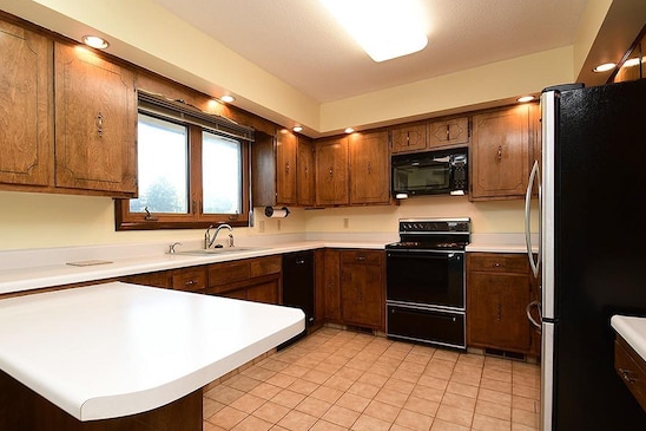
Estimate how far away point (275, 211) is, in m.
3.764
